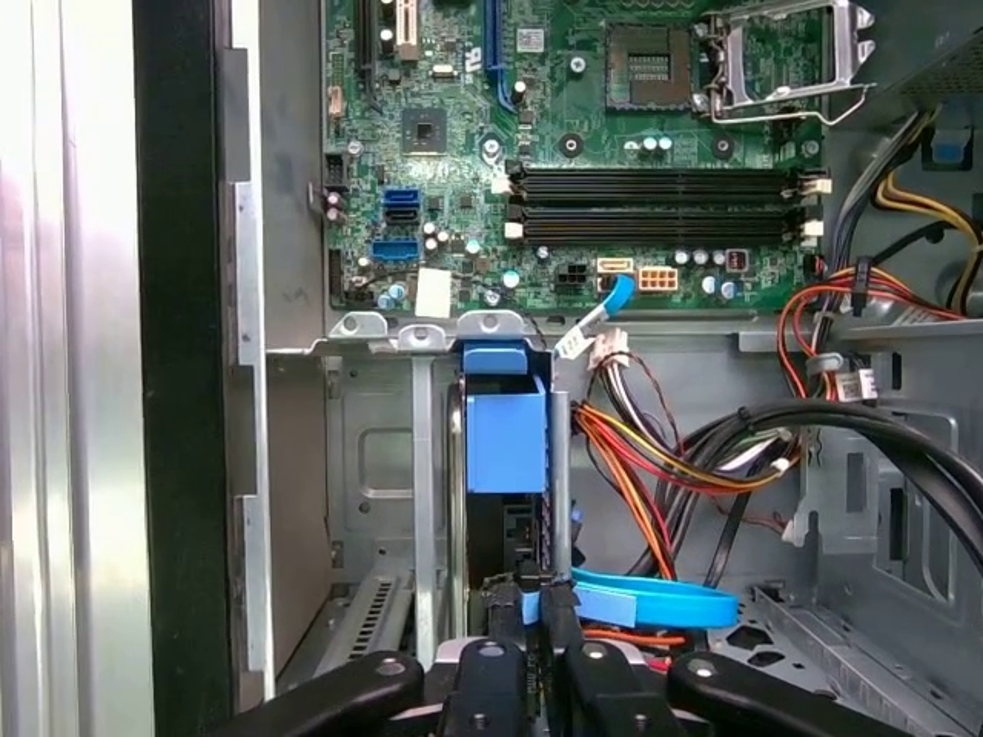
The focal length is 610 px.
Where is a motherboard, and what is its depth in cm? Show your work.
Location: (524, 149)
Endpoints: (324, 158), (820, 158)
Apparent size = 820 − 324 = 496 px
Physical size ≈ 24.4 cm
Distance = focal length × physical size ÷ apparent size = 610 × 24.4 ÷ 496 = 30.0 cm
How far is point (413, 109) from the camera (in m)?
0.294
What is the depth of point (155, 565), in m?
0.142
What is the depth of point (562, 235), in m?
0.294
